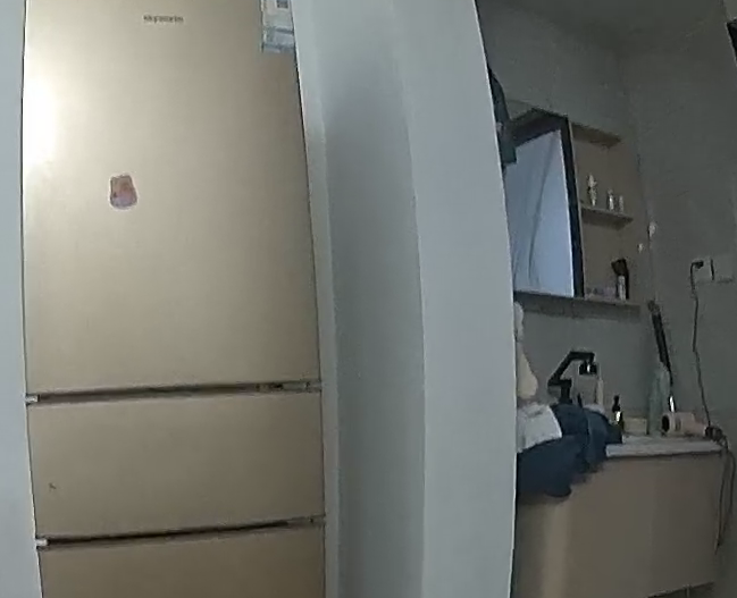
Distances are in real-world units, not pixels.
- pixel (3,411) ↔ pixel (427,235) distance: 1.1 m
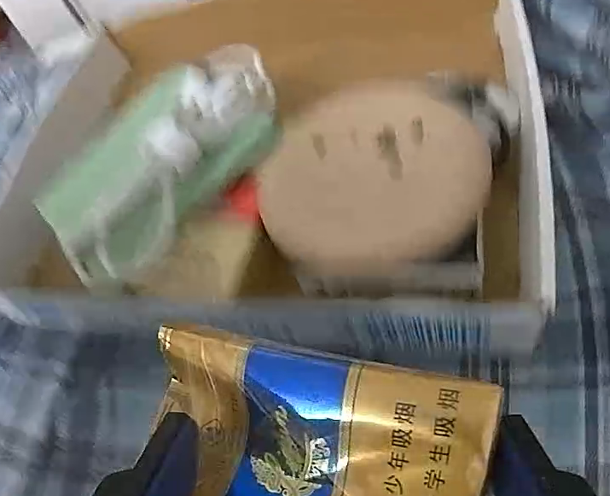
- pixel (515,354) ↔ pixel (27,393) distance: 0.2 m
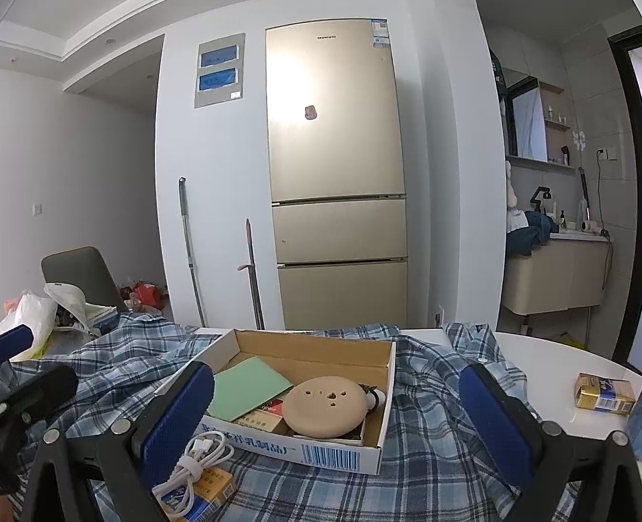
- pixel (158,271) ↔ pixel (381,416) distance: 3.8 m
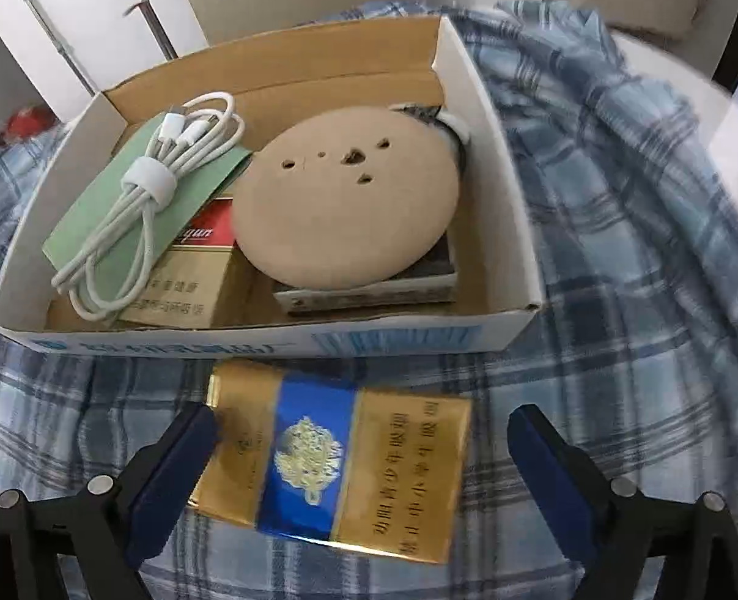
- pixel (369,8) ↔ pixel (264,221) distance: 0.3 m
